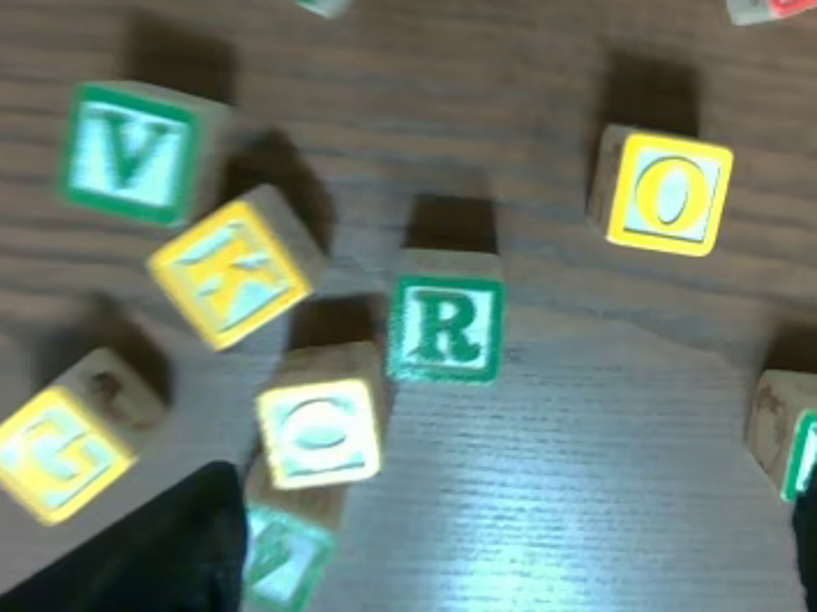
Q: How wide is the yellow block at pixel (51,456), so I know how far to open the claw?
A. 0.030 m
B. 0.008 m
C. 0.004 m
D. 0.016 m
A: A. 0.030 m
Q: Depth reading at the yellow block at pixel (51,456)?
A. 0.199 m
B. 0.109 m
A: A. 0.199 m
